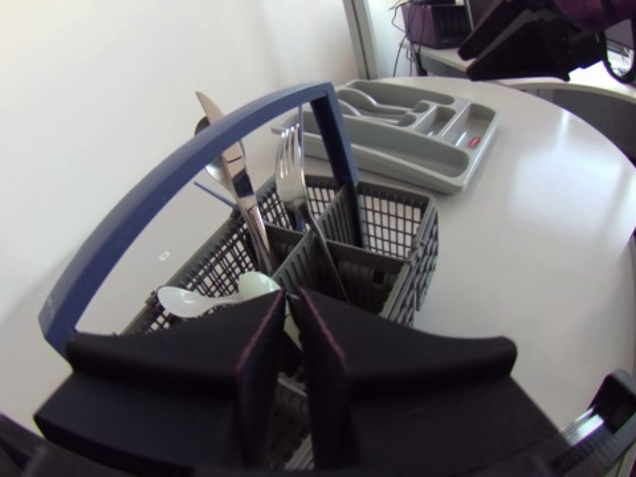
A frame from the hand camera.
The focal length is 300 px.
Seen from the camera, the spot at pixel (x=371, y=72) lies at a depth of 32 in.
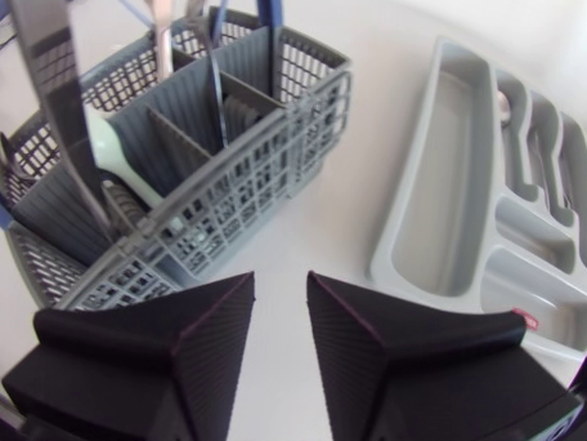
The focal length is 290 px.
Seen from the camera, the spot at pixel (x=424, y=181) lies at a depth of 11 in.
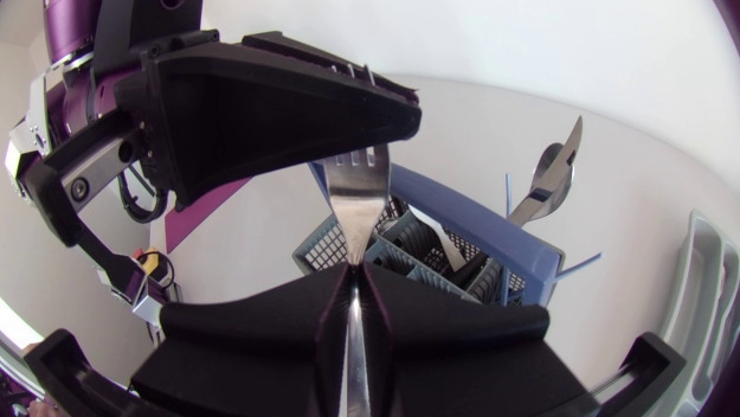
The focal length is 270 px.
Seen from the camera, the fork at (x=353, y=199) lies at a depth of 4 in.
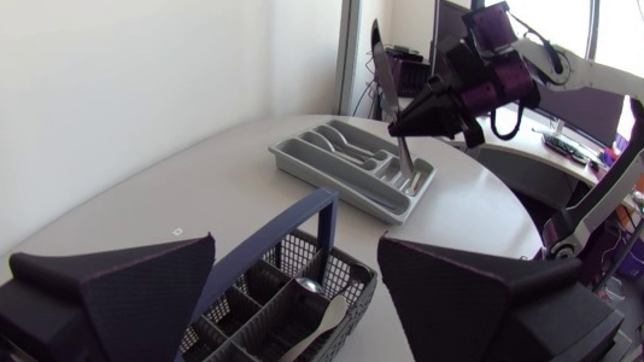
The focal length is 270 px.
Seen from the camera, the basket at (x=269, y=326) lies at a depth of 11 in.
